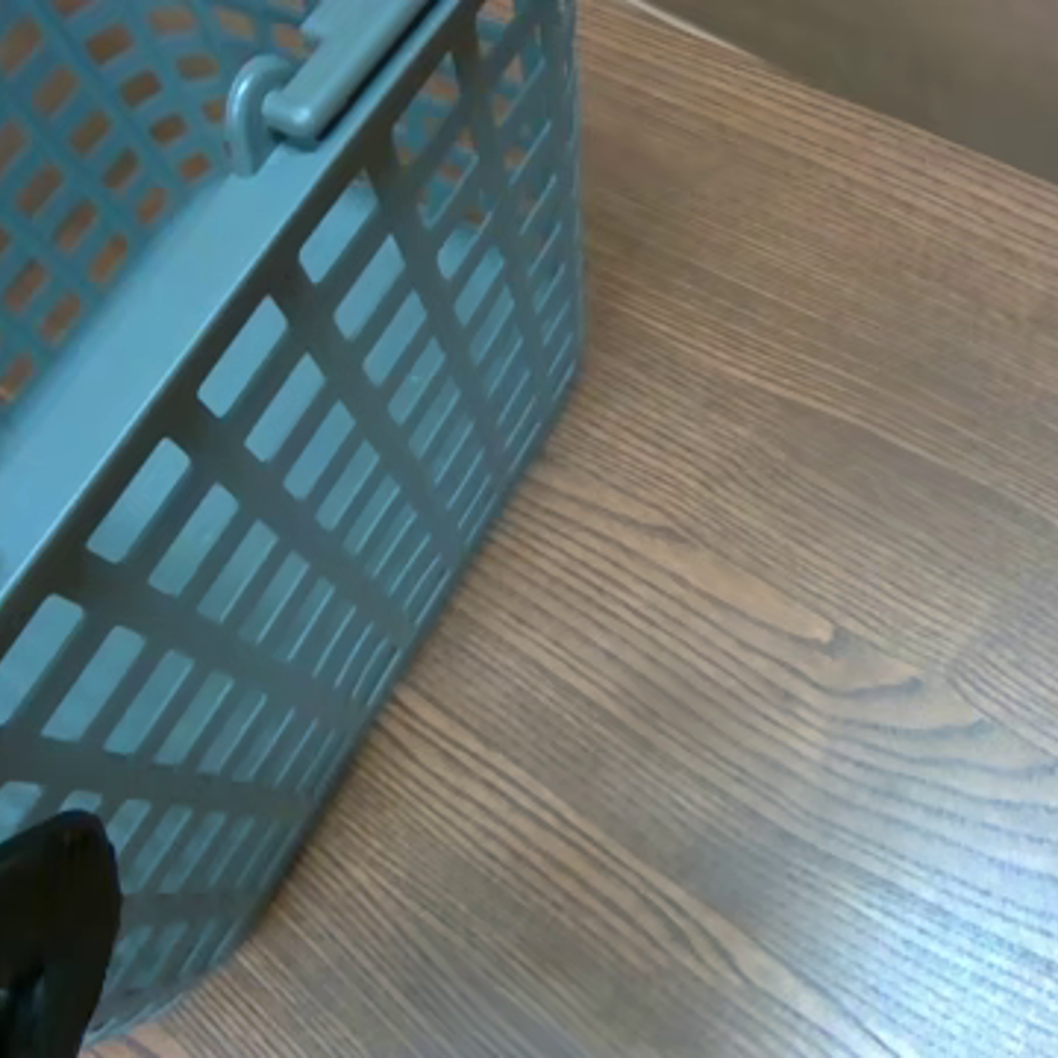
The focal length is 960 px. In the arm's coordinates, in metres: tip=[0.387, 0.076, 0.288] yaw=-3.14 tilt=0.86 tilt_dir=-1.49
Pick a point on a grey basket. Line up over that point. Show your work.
Grey basket: at (148, 362)
Going straight down, the gripper lands at: (664, 921)
Offset right in the picture ≈ -0.077 m
Offset up in the picture ≈ 0.080 m
Picture right, in the arm's axes = (cos(yaw), sin(yaw)) = (cos(-3.14), sin(-3.14)) = (-1.000, -0.002)
Picture up, in the arm's axes = (-sin(yaw), cos(yaw)) = (0.002, -1.000)
Move = offset right × picture right + offset up × picture up = -0.077 × (-1.000, -0.002) + 0.080 × (0.002, -1.000) = (0.077, -0.080) m
Target = tip + move = (0.387, 0.076) + (0.077, -0.080) = (0.464, -0.004) m
Length of the move = √(0.077² + (-0.080)²) = 0.111 m
Lined up before moving (within 0.02 m)? 0.111 ≥ 0.02, so no
